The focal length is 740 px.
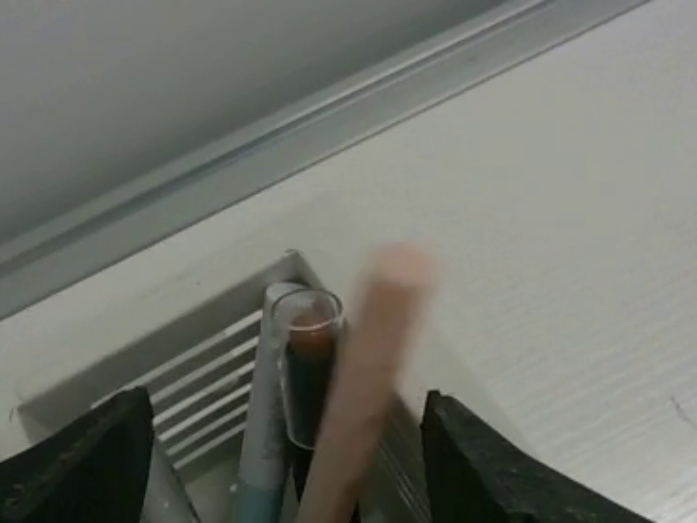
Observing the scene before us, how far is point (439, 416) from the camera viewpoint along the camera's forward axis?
13.7 cm

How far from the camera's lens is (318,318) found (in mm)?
169

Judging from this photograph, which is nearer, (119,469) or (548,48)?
(119,469)

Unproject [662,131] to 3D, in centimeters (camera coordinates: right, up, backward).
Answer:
(14.2, 5.9, -34.5)

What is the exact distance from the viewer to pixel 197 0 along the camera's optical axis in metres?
0.34

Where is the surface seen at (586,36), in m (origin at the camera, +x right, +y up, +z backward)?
(0.117, 0.110, -0.378)

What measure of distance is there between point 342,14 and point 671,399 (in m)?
0.24

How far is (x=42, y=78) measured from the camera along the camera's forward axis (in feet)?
1.08

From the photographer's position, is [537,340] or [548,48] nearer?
[537,340]

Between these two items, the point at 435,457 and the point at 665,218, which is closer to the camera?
the point at 435,457

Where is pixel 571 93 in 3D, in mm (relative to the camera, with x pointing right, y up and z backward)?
(105, 79, -360)

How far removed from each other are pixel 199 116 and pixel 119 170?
1.97 inches

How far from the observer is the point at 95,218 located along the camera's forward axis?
36.6 cm

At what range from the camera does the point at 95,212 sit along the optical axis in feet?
1.21

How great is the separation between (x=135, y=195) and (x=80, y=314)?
0.07m

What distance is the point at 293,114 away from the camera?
0.39 meters

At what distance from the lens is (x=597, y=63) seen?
36.8 centimetres

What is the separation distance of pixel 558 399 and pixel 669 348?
0.05 meters

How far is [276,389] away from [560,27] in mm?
290

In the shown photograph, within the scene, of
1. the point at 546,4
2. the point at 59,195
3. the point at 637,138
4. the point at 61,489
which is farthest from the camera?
the point at 546,4

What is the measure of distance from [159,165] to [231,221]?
0.08 meters

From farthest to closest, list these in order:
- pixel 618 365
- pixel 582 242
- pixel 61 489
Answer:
pixel 582 242
pixel 618 365
pixel 61 489

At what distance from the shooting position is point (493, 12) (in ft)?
1.34
